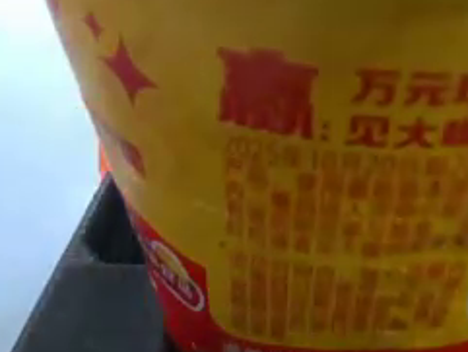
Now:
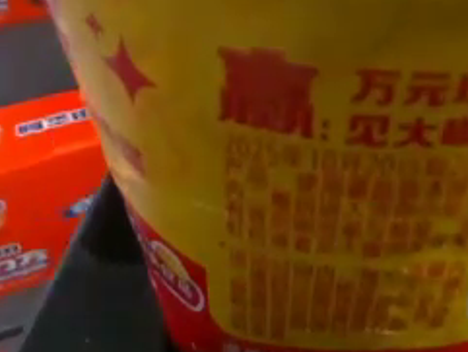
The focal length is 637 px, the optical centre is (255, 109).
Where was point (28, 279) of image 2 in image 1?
hidden
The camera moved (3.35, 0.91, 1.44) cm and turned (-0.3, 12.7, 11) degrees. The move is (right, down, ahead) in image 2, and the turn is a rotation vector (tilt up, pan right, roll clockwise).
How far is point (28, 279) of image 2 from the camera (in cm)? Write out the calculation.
Match in image 1: hidden, so can't triangulate
Estimated depth ≈ 33.2 cm
